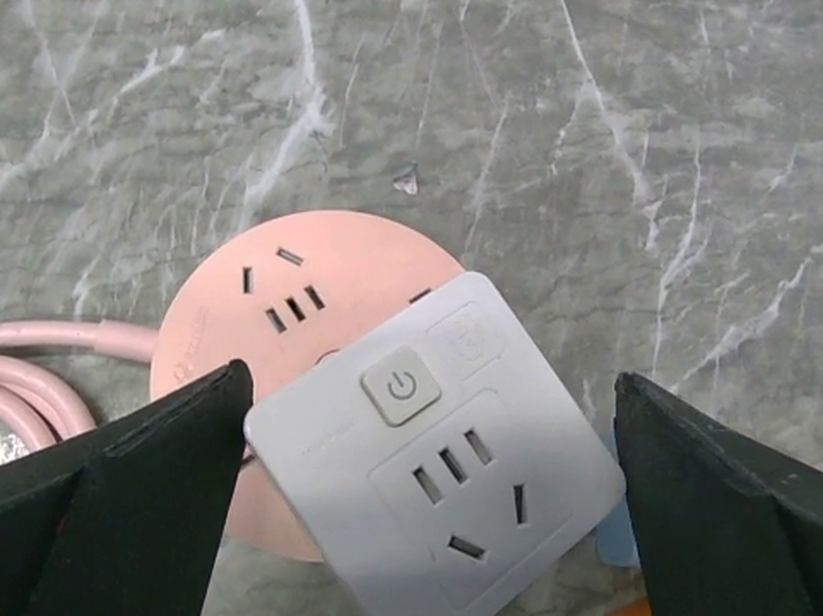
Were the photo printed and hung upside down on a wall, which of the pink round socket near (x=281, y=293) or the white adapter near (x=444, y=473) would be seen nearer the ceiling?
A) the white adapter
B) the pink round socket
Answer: A)
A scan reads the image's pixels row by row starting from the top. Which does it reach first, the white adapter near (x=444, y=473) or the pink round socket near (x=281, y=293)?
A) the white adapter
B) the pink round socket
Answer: B)
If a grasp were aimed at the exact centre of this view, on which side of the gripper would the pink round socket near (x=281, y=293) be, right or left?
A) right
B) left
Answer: B)
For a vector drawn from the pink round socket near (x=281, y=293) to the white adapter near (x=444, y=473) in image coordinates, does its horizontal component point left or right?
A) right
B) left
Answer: A)
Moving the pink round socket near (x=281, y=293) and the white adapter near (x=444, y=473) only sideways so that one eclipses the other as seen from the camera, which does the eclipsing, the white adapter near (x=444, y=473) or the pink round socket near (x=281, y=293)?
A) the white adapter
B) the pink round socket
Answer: A)
